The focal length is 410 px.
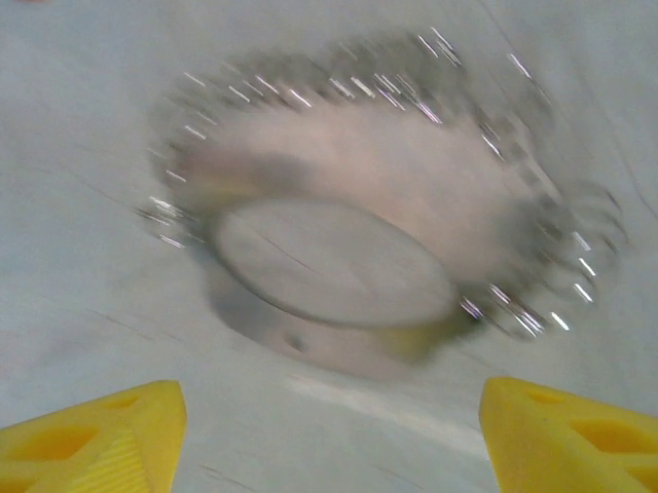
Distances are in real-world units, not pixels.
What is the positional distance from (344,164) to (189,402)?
5.65 inches

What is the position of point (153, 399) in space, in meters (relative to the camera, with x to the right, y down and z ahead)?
(-0.034, 0.031, 0.081)

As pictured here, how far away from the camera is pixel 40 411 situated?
10.49 inches

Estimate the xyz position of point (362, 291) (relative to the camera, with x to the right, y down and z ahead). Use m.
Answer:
(0.016, 0.018, 0.165)

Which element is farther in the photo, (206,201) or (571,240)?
(206,201)

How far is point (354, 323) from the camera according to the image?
16.7cm

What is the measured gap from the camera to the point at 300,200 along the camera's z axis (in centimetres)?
17.6

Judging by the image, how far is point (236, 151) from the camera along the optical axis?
0.621 feet

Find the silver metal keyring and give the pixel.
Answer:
(339, 169)

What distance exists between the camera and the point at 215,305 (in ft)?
0.651

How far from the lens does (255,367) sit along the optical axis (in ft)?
0.621

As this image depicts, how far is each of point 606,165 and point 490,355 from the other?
0.073 m

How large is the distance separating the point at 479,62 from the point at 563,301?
88 mm

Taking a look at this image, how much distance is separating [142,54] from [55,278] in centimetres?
14.9

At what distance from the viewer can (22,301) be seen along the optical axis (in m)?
0.272

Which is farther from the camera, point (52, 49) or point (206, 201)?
point (52, 49)

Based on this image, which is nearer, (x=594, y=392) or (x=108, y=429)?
(x=108, y=429)

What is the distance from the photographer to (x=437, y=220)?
0.151 m
